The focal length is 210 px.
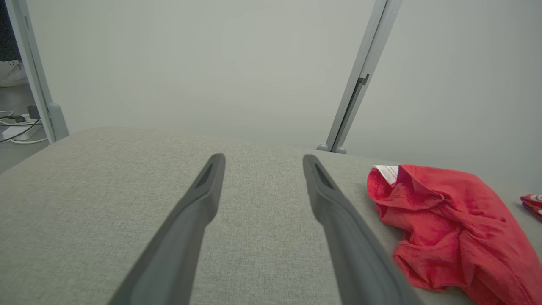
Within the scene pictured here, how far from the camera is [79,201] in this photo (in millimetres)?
241

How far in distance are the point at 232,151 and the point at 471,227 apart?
33.4 cm

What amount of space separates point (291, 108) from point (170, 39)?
1.375 ft

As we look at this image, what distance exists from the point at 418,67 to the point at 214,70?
2.042ft

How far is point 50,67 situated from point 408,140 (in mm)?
1237

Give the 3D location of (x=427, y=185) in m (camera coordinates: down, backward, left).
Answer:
(0.046, -0.236, -0.182)

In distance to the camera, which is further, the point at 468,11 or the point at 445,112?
the point at 445,112

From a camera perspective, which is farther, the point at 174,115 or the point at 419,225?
the point at 174,115

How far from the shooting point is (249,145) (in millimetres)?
423

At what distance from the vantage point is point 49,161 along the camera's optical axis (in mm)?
299

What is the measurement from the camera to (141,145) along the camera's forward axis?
0.37 meters

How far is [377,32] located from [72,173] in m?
0.75

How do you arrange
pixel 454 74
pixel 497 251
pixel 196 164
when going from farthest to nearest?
pixel 454 74, pixel 196 164, pixel 497 251

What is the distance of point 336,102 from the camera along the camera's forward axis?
0.68m

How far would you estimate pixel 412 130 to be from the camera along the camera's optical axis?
0.73 m

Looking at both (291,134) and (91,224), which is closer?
(91,224)

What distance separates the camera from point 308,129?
2.407 ft

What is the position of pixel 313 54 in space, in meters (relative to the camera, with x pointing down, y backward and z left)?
(-0.271, -0.613, -0.128)

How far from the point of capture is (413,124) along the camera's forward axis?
716mm

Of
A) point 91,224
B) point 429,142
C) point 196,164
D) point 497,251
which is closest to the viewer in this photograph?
point 497,251

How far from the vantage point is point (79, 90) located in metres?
0.67

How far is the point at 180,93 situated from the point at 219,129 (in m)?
0.17

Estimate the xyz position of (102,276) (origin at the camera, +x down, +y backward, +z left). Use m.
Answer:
(0.116, -0.179, 0.150)
